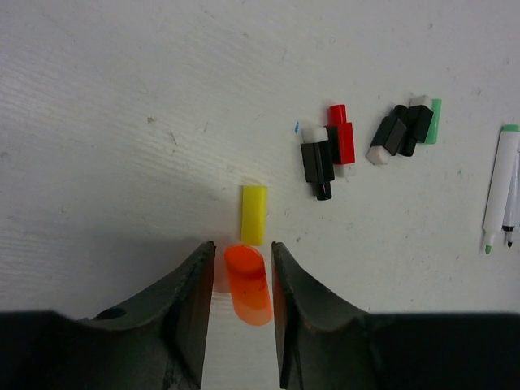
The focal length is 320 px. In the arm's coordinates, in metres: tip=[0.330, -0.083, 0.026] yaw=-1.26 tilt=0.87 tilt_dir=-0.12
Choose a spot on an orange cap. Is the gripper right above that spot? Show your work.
Orange cap: at (244, 260)
Going straight down, the gripper lands at: (240, 246)
Offset right in the image ≈ 0.001 m
Offset up in the image ≈ -0.007 m
Image right, in the arm's axes = (cos(yaw), sin(yaw)) = (cos(-1.26), sin(-1.26)) = (0.306, -0.952)
Image up, in the arm's axes = (-sin(yaw), cos(yaw)) = (0.952, 0.306)
Move = offset right * image right + offset up * image up = 0.001 * (0.306, -0.952) + (-0.007) * (0.952, 0.306) = (-0.006, -0.003) m
Goal = tip + move = (0.330, -0.083) + (-0.006, -0.003) = (0.324, -0.086) m
Distance to move = sqrt((-0.006)^2 + (-0.003)^2) = 0.007 m
Lined up (within 0.02 m)? 0.007 < 0.02, so yes
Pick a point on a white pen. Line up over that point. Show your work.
White pen: at (493, 213)
Going straight down, the gripper lands at: (240, 246)
Offset right in the image ≈ 0.235 m
Offset up in the image ≈ 0.003 m
Image right, in the arm's axes = (cos(yaw), sin(yaw)) = (cos(-1.26), sin(-1.26)) = (0.306, -0.952)
Image up, in the arm's axes = (-sin(yaw), cos(yaw)) = (0.952, 0.306)
Move = offset right * image right + offset up * image up = 0.235 * (0.306, -0.952) + 0.003 * (0.952, 0.306) = (0.075, -0.223) m
Goal = tip + move = (0.330, -0.083) + (0.075, -0.223) = (0.405, -0.306) m
Distance to move = sqrt(0.075^2 + (-0.223)^2) = 0.235 m
Lined up before moving (within 0.02 m)? 0.235 >= 0.02, so no
